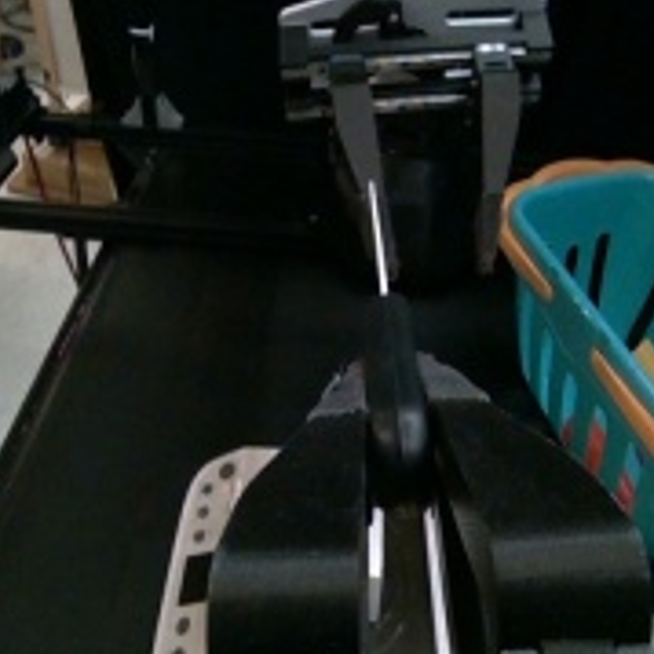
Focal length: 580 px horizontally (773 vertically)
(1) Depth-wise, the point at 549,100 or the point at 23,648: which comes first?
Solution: The point at 23,648 is nearer the lens.
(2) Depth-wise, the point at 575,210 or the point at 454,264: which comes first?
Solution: The point at 575,210 is nearer the lens.
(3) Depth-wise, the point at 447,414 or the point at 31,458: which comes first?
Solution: The point at 447,414 is nearer the lens.
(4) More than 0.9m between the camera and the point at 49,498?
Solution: no
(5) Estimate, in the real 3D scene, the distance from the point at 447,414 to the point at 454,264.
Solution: Roughly 0.441m.
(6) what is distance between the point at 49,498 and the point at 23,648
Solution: I get 0.079m.
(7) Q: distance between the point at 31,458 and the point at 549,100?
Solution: Roughly 0.554m in a straight line.
